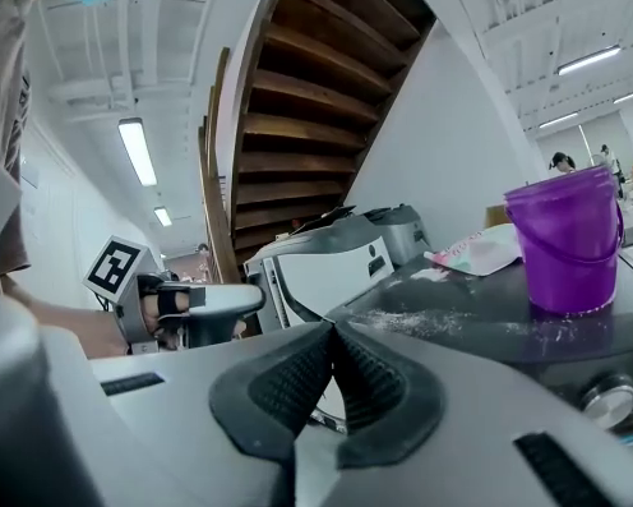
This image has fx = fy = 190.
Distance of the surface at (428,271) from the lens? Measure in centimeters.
About 49.1 centimeters.

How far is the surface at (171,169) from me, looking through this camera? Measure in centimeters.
About 228.0 centimeters.

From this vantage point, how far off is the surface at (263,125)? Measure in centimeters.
About 104.0 centimeters.

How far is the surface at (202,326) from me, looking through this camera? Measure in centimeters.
About 17.2 centimeters.

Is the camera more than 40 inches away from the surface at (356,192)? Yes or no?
Yes.

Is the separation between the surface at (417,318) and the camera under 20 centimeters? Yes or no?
No.

